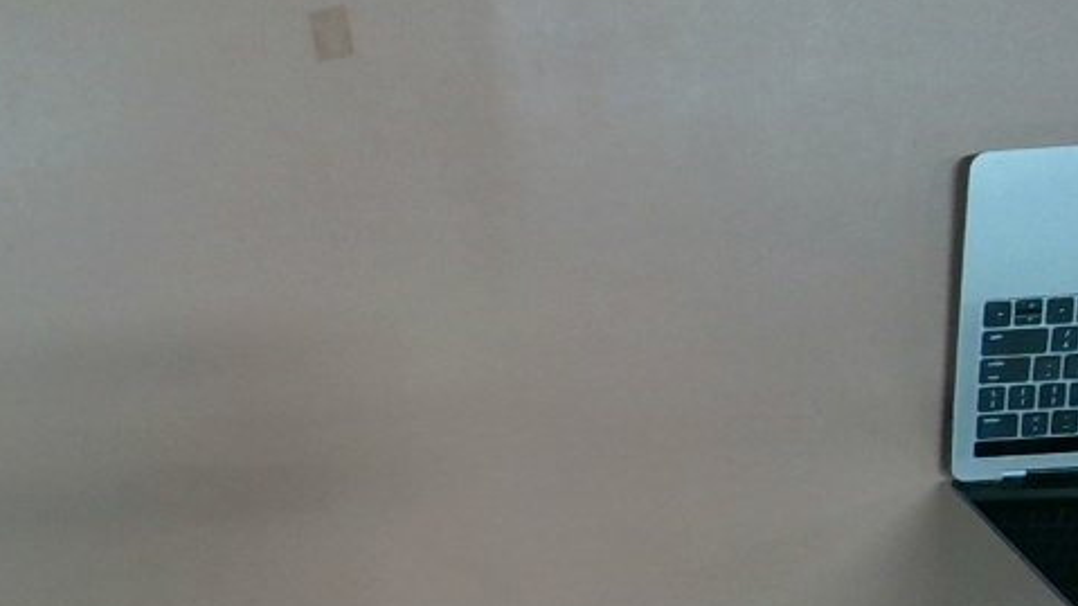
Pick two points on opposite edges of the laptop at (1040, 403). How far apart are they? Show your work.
Real size ~ 25.0 cm
Endpoints: (1040, 149), (1040, 575)
Size in the image = 575 - 149 = 426 px
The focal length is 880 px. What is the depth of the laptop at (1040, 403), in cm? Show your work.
Depth = focal length * real size / size in the image = 880 * 25.0 / 426 = 51.6 cm
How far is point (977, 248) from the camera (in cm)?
53.2
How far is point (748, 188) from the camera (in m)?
0.535
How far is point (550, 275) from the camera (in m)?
0.552
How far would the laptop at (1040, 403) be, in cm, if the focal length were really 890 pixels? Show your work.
Depth = focal length * real size / size in the image = 890 * 25.0 / 426 = 52.2 cm
